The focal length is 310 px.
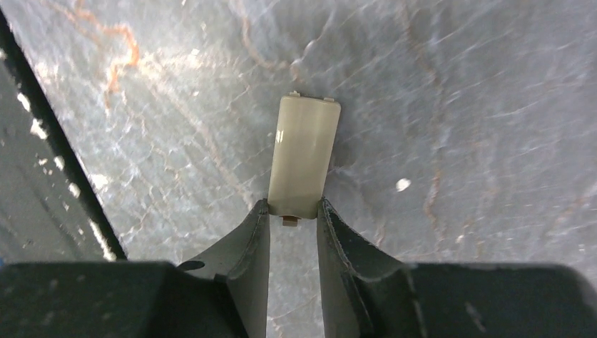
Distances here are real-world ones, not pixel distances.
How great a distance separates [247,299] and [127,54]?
0.101 metres

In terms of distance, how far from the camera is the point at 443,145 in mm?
141

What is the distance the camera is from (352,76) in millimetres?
123

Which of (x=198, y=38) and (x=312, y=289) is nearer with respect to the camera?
(x=198, y=38)

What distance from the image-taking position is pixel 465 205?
0.527 ft

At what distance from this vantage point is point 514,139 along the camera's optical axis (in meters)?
0.141

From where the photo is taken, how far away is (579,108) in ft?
0.439

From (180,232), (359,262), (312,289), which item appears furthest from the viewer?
(312,289)

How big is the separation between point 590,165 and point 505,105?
6.3 centimetres

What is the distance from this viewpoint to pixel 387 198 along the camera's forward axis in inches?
6.16

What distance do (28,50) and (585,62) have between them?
0.707ft

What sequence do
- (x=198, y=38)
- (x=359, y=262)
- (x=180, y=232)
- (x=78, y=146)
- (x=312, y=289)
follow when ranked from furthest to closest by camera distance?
1. (x=312, y=289)
2. (x=180, y=232)
3. (x=78, y=146)
4. (x=198, y=38)
5. (x=359, y=262)

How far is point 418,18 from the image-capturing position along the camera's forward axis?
11.2cm

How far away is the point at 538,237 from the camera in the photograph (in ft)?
0.579

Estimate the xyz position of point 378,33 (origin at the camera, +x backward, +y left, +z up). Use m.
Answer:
(-0.115, -0.030, 0.050)

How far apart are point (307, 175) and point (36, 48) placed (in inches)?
4.46

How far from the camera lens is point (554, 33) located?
0.117m

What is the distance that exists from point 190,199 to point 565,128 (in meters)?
0.178

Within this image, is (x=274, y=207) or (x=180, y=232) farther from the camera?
(x=180, y=232)

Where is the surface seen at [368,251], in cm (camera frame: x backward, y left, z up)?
(-8.3, -1.9, -2.2)

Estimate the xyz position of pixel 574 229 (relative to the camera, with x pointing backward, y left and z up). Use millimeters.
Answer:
(-174, -157, -35)

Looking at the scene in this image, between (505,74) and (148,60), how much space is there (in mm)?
142

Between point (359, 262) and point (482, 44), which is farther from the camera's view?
point (482, 44)
